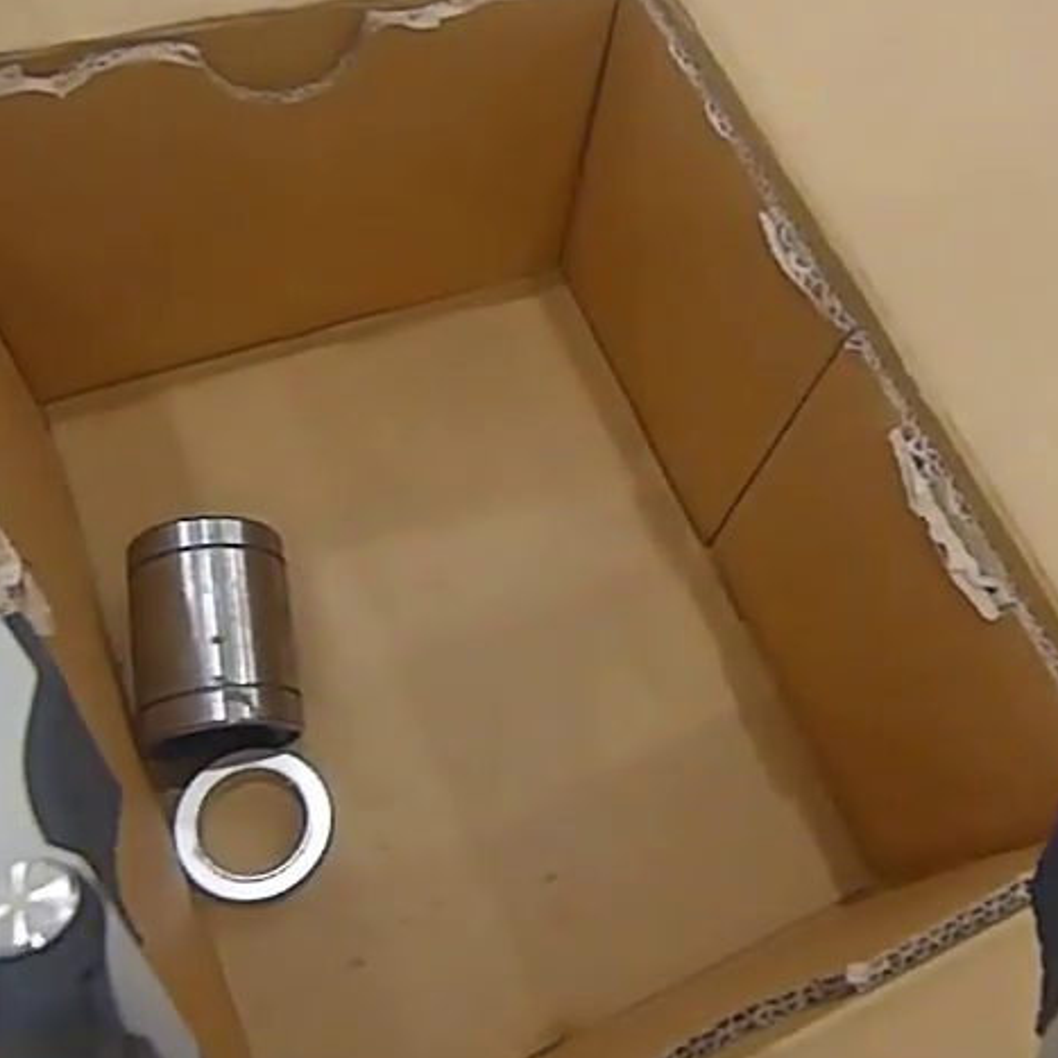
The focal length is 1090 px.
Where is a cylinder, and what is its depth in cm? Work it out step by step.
Location: (216, 664)
Endpoints: (204, 516), (221, 760)
Apparent span = sqrt((221 - 204)**2 + (760 - 516)**2) = 245 px
True span ~ 8.1 cm
Distance from the camera = focal length * true span / apparent span = 1090 * 8.1 / 245 = 36.0 cm
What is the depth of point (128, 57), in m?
0.298
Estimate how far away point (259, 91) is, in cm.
32.8
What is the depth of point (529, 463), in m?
0.438
